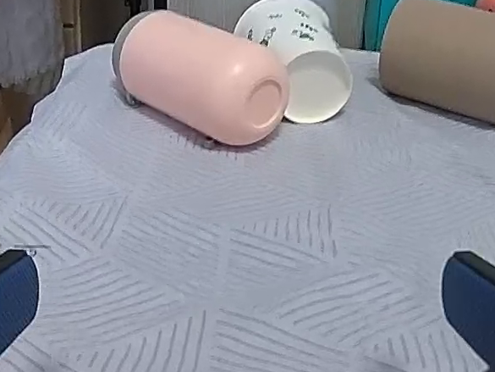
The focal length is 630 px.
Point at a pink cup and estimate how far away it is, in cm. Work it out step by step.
Location: (214, 80)
Endpoints: (180, 121), (221, 29)
Size in pixels = √((221 - 180)² + (121 - 29)²) = 101 px
Physical size ≈ 6.0 cm
Depth = focal length × physical size / size in pixels = 630 × 6.0 / 101 = 37.4 cm
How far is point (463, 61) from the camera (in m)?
0.413
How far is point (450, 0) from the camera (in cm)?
88.1
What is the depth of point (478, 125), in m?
0.425
